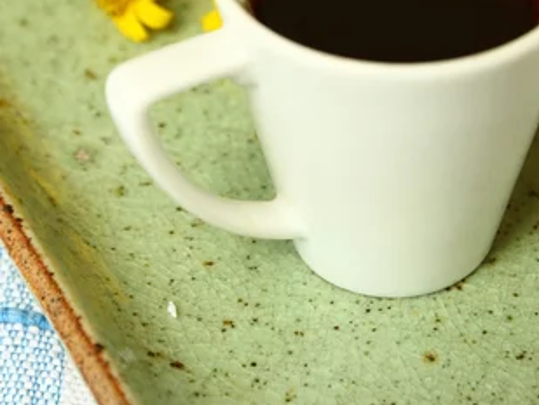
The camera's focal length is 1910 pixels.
What is the distance between the cup handle at (150, 151) and the cup rim at (405, 65), measured point to point? I need it in centimetres. 5.5 cm
Okay, the spot at (79, 191) versus the cup rim at (405, 65): which one's closer to the camera? the cup rim at (405, 65)
Depth to the white coffee cup at (372, 119), please. I need it in centimetres. 34.7 cm
Judge whether the spot at (381, 313) lies more than 20 cm away from the camera. yes
In this photo, does the cup handle at (150, 151) lie less than 23 cm from the point the shot was taken from? no
Next, the distance between the spot at (482, 267) and the white coffee cup at (372, 119). I need it in centimetres. 6.4 cm
Camera-to-spot at (482, 191) range? I need it in centimetres. 37.4 cm
Range to the spot at (482, 267)? I need it in centimetres. 39.6 cm
